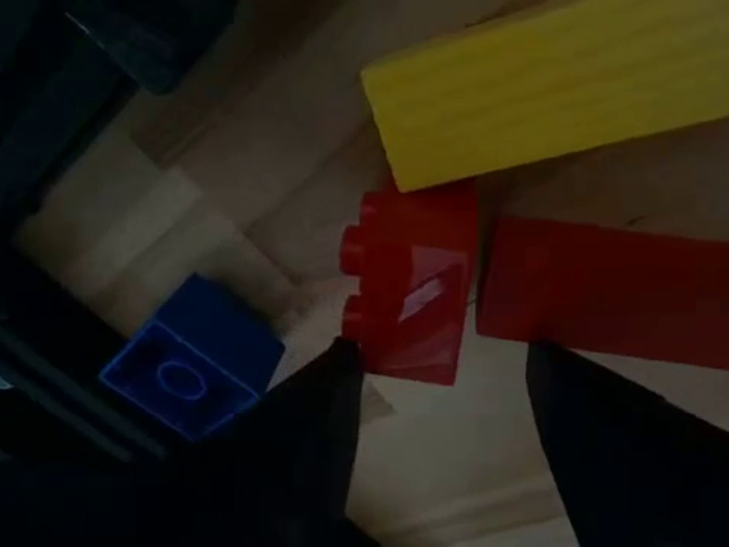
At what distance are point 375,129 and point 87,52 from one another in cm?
5.2

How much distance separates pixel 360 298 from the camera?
96 millimetres

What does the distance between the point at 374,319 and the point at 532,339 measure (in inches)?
1.51

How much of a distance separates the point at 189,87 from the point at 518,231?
0.076 meters

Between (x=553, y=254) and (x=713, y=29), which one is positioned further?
(x=553, y=254)

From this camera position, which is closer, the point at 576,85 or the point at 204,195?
the point at 576,85

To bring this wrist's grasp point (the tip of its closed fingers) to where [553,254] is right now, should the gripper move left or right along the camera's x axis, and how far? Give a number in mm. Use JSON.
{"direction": "right", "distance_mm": 19}

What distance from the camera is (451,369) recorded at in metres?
0.099

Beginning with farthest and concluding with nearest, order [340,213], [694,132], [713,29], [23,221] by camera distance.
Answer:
1. [23,221]
2. [340,213]
3. [694,132]
4. [713,29]

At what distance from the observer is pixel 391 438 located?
6.12 inches

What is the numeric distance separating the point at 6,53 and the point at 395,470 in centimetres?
14.6

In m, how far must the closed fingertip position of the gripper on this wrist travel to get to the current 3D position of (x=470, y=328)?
0.020

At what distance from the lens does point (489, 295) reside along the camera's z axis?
0.106 metres

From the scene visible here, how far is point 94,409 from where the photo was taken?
0.472 ft

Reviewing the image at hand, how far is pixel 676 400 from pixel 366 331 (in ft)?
0.294

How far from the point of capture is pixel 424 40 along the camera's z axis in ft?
0.301

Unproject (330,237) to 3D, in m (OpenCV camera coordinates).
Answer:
(-0.008, -0.009, 0.120)

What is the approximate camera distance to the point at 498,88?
7.9cm

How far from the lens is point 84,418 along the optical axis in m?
0.147

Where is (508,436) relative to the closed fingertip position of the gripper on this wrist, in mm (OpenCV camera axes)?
(24, 29, 36)

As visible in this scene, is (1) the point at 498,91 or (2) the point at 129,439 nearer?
(1) the point at 498,91

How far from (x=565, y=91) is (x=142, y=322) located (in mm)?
129

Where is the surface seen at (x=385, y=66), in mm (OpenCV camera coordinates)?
(4, -34, 82)

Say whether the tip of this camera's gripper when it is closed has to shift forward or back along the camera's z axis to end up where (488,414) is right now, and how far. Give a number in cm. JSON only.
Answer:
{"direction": "forward", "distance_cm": 3.3}

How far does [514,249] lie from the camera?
0.330ft

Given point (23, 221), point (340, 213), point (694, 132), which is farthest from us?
point (23, 221)

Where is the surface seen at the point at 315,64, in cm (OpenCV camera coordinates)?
(-1.0, -4.1, 9.9)
